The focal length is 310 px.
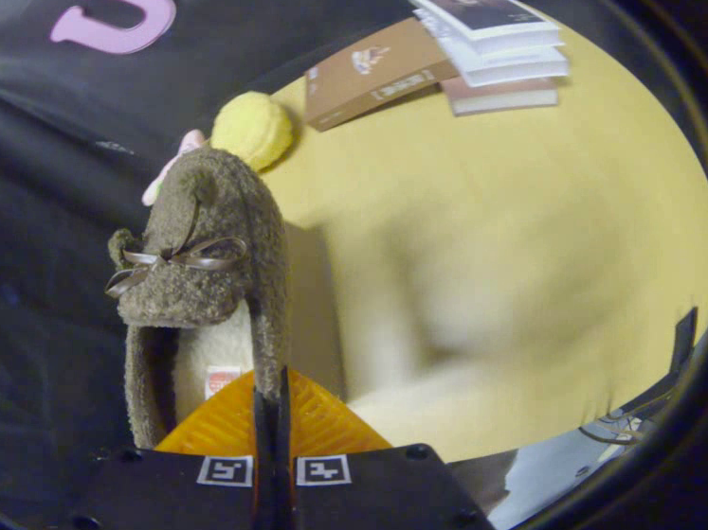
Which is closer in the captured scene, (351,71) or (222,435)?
(222,435)

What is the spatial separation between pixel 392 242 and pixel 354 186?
0.408 feet

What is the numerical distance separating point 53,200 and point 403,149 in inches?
36.26

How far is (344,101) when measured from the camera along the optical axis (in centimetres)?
43.9

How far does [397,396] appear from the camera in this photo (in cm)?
34.1

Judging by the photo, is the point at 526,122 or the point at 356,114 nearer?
the point at 526,122

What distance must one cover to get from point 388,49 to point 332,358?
21.86 inches

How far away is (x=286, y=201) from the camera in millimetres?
514

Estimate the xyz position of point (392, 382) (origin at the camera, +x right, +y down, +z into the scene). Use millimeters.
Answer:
(53, 161, 350)

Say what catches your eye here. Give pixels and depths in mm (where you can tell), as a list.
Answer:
- yellow tabletop (517, 279): 319 mm
- yellow ball (253, 129): 457 mm
- fuzzy olive-brown shoe (205, 270)
- brown book (374, 73): 412 mm

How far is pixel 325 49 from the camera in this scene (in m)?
0.643

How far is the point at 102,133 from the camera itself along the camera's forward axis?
2.241 feet

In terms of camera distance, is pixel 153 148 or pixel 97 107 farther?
pixel 153 148

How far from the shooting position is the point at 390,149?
44.5 cm

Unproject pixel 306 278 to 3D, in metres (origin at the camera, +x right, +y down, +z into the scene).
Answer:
(-0.057, 0.019, 0.376)

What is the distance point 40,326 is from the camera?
0.421 meters

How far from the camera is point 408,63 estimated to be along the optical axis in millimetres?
374

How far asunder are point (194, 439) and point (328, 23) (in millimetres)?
902
